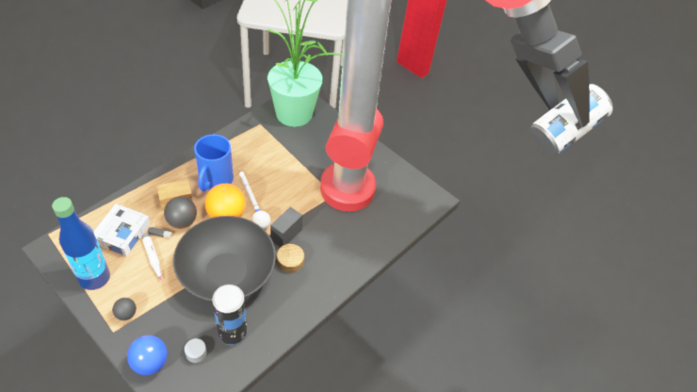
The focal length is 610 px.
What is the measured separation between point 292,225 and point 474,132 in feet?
5.55

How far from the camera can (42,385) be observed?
6.130 ft

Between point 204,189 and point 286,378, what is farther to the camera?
point 286,378

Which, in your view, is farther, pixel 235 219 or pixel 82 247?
pixel 235 219

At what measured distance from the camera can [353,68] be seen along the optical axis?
1.06 m

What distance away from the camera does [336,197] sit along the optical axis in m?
1.30

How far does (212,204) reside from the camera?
48.29 inches

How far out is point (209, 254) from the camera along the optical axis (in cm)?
122.0

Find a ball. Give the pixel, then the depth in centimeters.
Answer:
(123, 308), 109.2 centimeters

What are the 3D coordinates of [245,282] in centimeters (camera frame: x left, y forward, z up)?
(20.2, 118.9, -16.9)

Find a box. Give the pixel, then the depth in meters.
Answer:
(286, 227), 1.219 meters

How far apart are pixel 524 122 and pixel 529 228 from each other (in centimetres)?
60.1

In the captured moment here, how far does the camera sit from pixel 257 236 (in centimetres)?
122.4

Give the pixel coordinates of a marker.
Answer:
(152, 253)

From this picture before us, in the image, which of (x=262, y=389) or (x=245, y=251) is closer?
(x=245, y=251)

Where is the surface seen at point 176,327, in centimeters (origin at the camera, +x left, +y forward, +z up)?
(32.0, 112.4, -24.5)

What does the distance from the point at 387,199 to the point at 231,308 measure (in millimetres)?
484

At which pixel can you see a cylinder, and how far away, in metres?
[195, 351], 1.076 metres

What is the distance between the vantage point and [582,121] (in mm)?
1007

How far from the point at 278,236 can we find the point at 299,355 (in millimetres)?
898

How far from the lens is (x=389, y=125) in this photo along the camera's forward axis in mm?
2724
